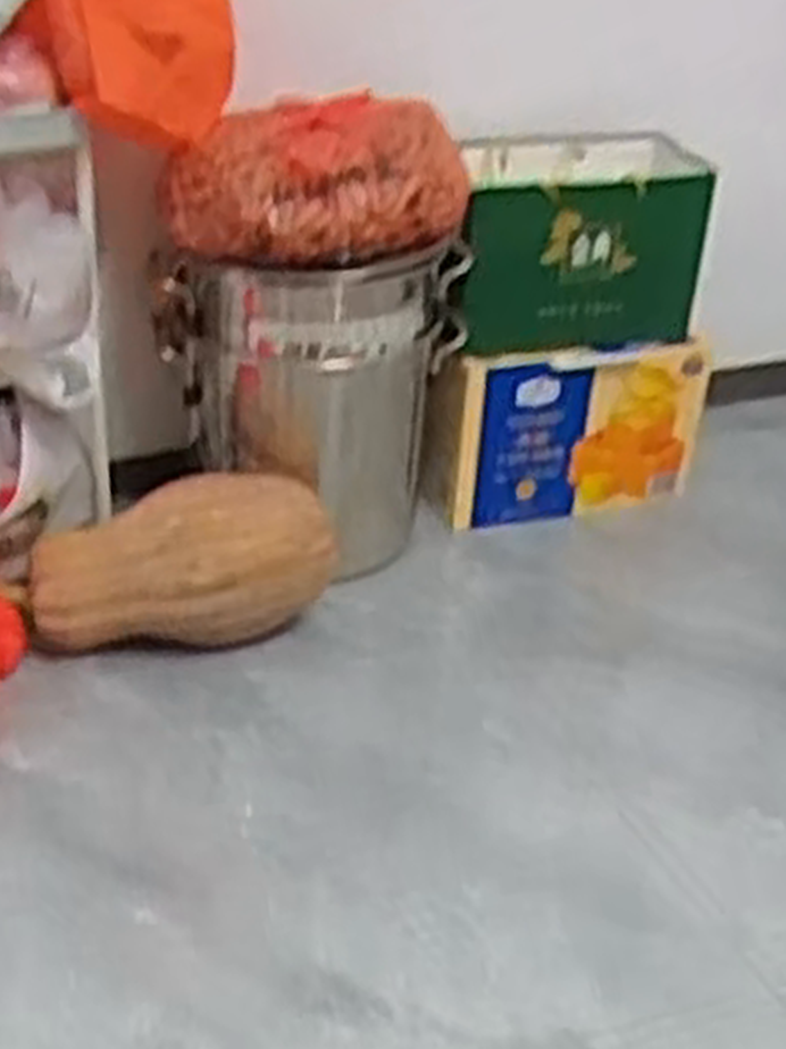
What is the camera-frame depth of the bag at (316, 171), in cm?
152.4
